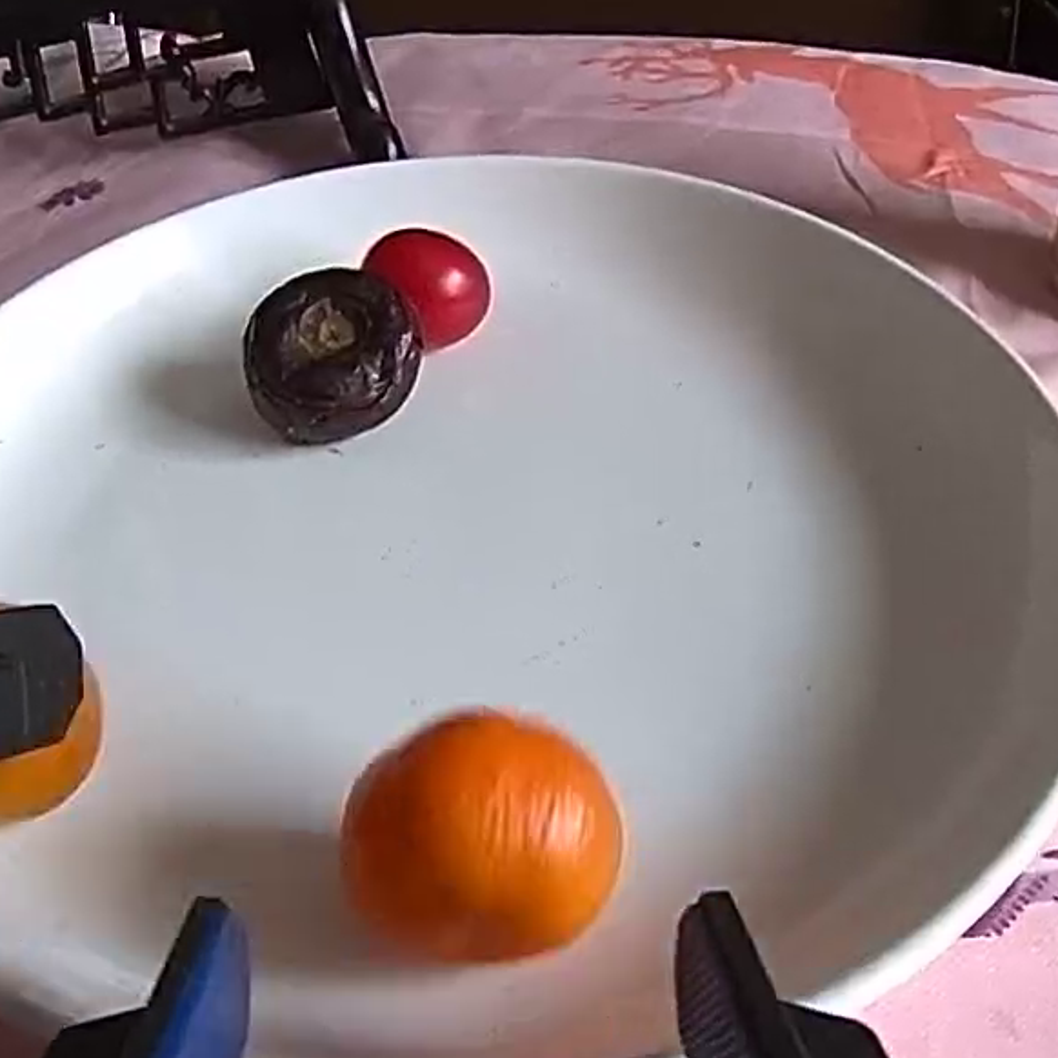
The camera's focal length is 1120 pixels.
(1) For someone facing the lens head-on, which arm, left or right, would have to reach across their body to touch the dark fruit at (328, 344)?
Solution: left
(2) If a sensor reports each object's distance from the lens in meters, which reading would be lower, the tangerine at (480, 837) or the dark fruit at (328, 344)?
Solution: the tangerine
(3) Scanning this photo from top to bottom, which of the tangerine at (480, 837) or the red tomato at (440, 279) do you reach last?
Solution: the tangerine
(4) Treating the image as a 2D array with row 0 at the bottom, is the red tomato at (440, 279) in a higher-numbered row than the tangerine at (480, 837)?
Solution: yes
